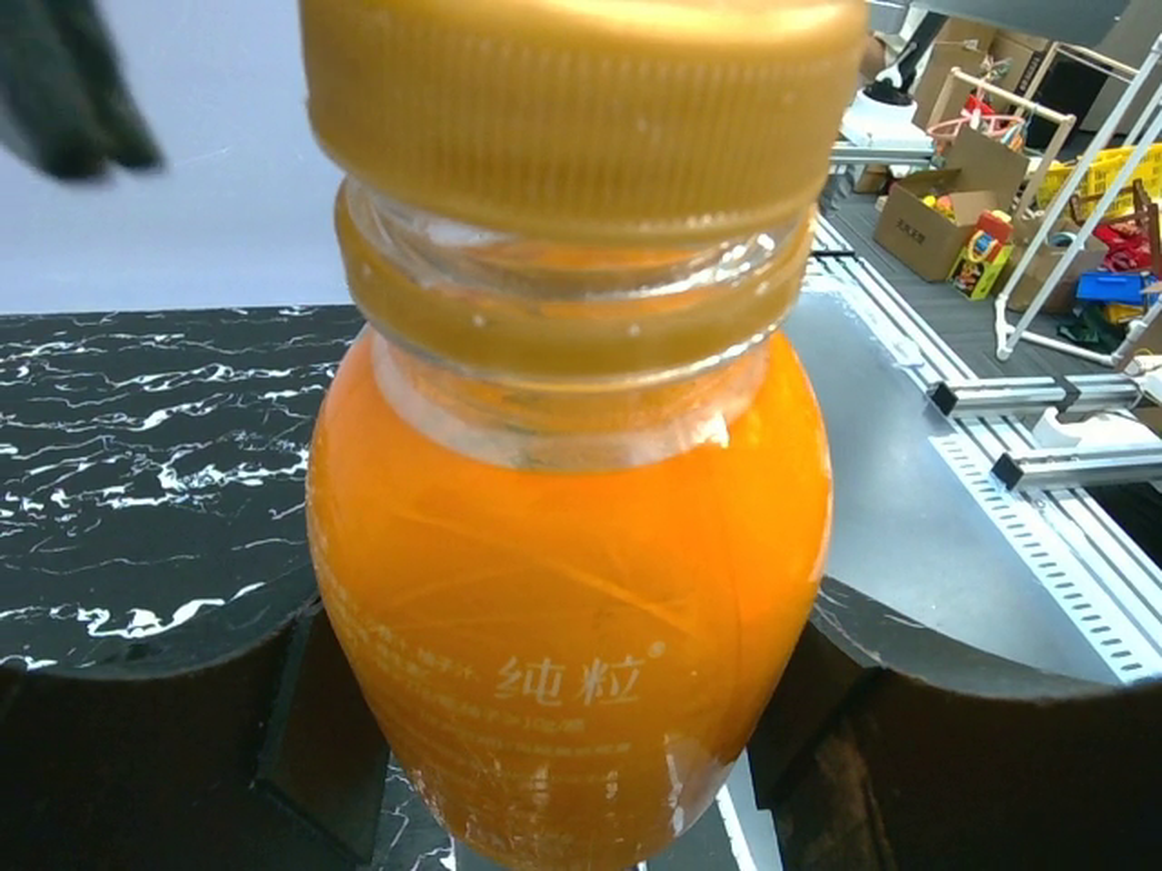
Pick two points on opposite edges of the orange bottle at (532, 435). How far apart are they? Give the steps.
Actual span ≈ 5.8 cm
Endpoints: (316, 435), (823, 435)
Span in the image = 823 − 316 = 507 px
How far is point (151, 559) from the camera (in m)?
0.525
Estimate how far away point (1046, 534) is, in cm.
64.4
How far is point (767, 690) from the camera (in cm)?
8.8
